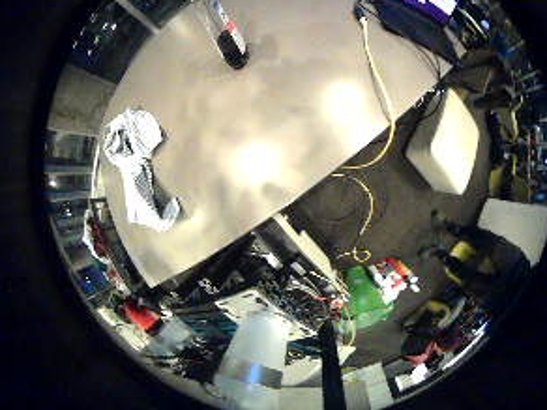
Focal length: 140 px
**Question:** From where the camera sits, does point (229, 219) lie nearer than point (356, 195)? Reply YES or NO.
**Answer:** YES

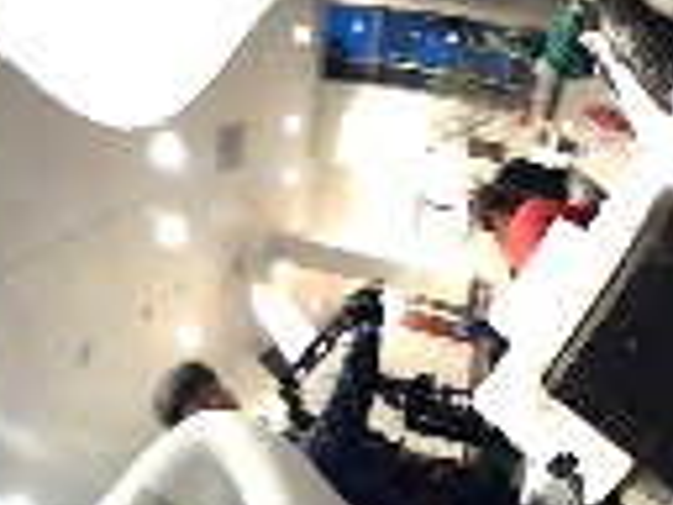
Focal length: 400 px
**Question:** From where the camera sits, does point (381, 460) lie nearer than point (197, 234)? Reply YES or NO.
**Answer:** YES

